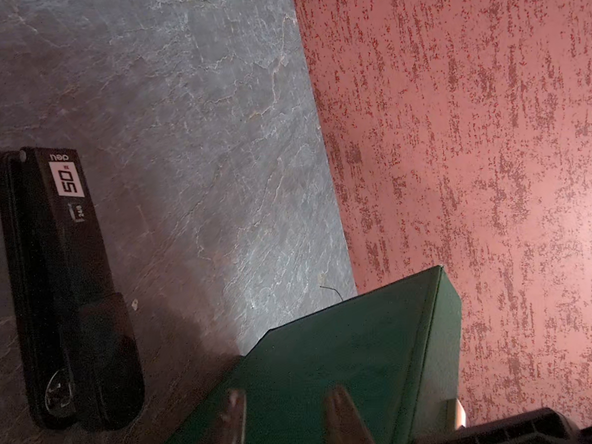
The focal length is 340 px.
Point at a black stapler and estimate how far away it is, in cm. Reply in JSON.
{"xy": [67, 290], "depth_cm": 17.1}
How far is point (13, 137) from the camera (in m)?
0.195
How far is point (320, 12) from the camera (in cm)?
60.2
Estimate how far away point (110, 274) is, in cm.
18.7
